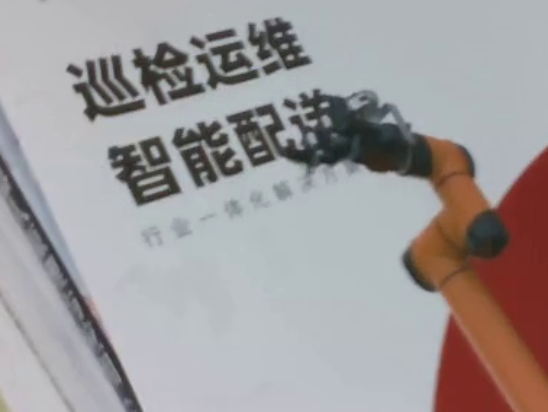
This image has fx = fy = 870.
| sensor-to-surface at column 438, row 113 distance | 29.4 centimetres |
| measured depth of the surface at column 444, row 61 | 30.2 centimetres |
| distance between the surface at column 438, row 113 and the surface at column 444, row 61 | 2.0 centimetres |
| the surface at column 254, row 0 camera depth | 28.1 centimetres |
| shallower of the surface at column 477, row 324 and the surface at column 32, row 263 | the surface at column 32, row 263 |
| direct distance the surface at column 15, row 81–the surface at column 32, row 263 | 5.0 centimetres |
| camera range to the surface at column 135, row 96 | 25.4 centimetres |
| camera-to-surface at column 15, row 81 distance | 24.0 centimetres |
